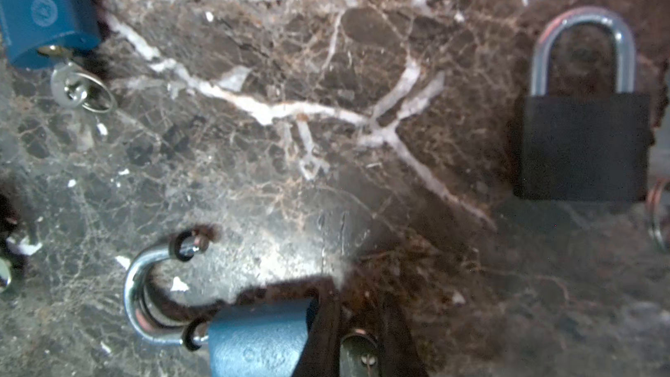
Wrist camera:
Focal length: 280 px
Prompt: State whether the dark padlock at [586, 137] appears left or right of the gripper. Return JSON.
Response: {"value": "right"}

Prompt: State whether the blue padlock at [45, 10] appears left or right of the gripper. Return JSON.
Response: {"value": "left"}

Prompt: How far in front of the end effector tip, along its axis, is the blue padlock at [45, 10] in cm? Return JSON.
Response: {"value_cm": 5.2}

